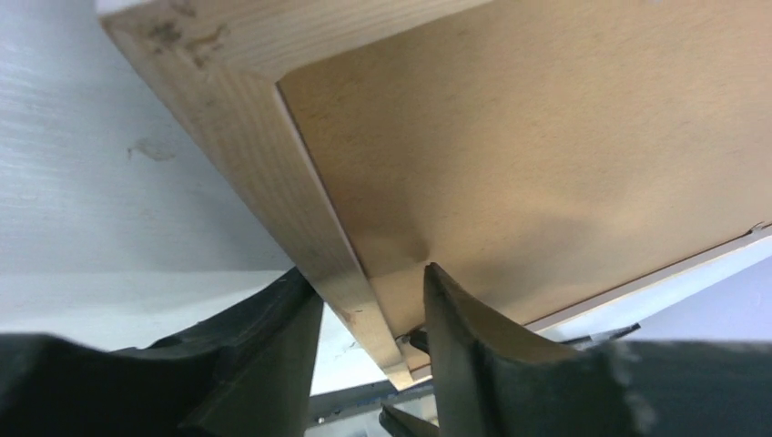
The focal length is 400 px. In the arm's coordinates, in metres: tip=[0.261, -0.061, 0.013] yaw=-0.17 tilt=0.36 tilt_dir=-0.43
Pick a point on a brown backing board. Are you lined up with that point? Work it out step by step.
Brown backing board: at (537, 136)
Where the gripper would land: (369, 265)
Error right in the picture: about 0.058 m
Error up in the picture: about 0.046 m
Picture right, in the arm's axes = (cos(yaw), sin(yaw)) = (cos(-0.17), sin(-0.17)) = (0.986, -0.169)
Picture up, in the arm's axes = (-sin(yaw), cos(yaw)) = (0.169, 0.986)
Move = error right * picture right + error up * picture up = 0.058 * (0.986, -0.169) + 0.046 * (0.169, 0.986) = (0.065, 0.036) m
New position = tip + move = (0.261, -0.061) + (0.065, 0.036) = (0.326, -0.025) m
Length of the move = sqrt(0.065^2 + 0.036^2) = 0.074 m
Lined up (within 0.02 m)? 0.074 >= 0.02, so no
